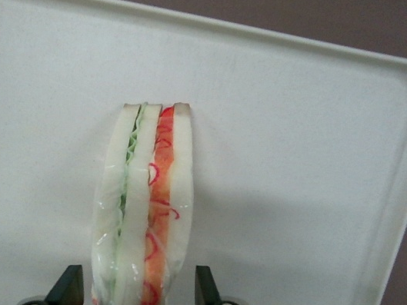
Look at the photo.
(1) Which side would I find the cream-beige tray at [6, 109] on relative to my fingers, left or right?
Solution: left
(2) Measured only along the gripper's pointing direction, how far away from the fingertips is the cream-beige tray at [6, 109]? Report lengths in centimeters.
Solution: 5.8
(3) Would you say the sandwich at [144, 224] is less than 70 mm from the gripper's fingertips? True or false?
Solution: true
